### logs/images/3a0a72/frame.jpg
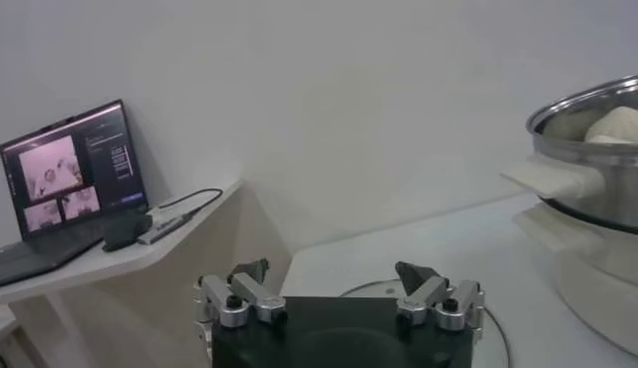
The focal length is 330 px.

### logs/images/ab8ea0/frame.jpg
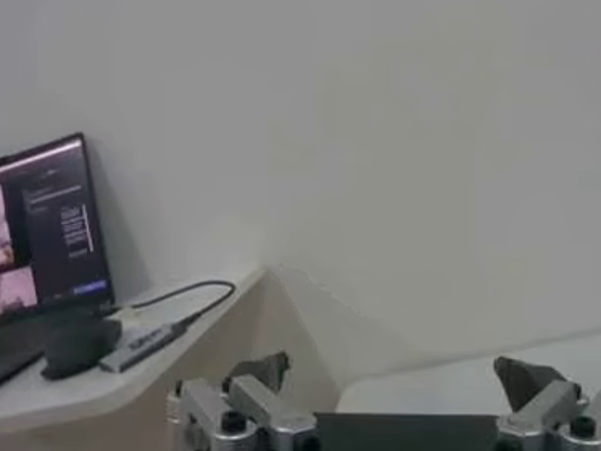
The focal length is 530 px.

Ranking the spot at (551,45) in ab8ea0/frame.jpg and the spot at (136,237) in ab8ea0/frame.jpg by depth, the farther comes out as the spot at (136,237) in ab8ea0/frame.jpg.
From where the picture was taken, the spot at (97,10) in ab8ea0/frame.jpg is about 76.3 cm away.
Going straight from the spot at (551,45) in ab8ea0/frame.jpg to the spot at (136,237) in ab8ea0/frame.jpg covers 62.5 cm.
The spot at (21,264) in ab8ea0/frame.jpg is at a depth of 82.1 cm.
